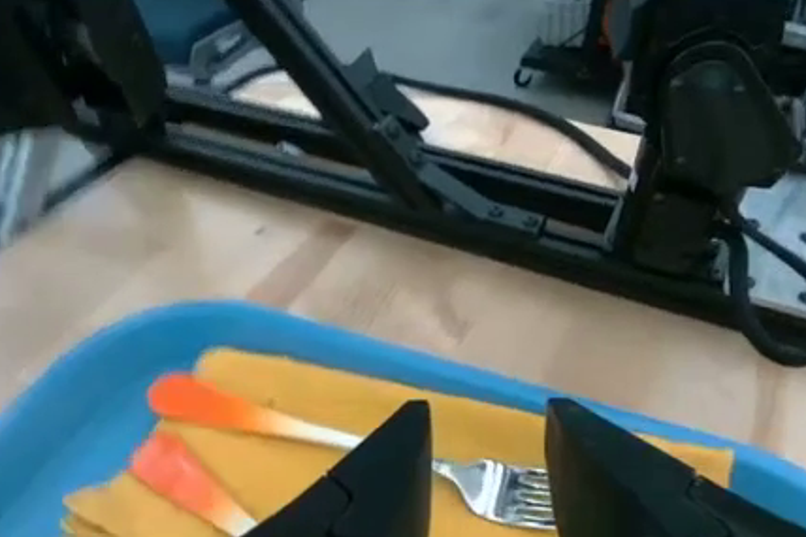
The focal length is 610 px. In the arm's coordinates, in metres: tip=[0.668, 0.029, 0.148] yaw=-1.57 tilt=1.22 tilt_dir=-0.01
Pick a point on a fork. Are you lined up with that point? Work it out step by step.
Fork: at (503, 488)
Where the gripper would land if it went straight down: below the image
Offset right in the image ≈ 0.023 m
Offset up in the image ≈ 0.063 m
Image right, in the arm's axes = (cos(yaw), sin(yaw)) = (cos(-1.57), sin(-1.57)) = (0.001, -1.000)
Image up, in the arm's axes = (-sin(yaw), cos(yaw)) = (1.000, 0.001)
Move = offset right × image right + offset up × image up = 0.023 × (0.001, -1.000) + 0.063 × (1.000, 0.001) = (0.063, -0.023) m
Target = tip + move = (0.668, 0.029) + (0.063, -0.023) = (0.731, 0.006) m
Length of the move = √(0.063² + (-0.023)²) = 0.067 m
Lined up (within 0.02 m)? 0.067 ≥ 0.02, so no
